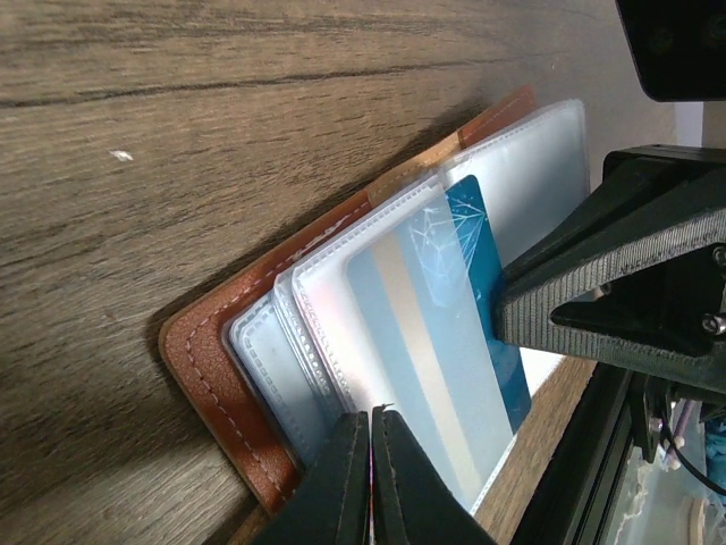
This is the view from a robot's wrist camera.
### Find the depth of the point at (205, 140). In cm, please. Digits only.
8.0

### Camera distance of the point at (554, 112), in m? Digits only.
0.132

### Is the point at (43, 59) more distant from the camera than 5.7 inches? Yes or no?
no

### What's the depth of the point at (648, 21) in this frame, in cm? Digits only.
13.5

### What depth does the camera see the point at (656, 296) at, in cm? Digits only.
13.6

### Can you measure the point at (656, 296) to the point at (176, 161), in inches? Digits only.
5.5

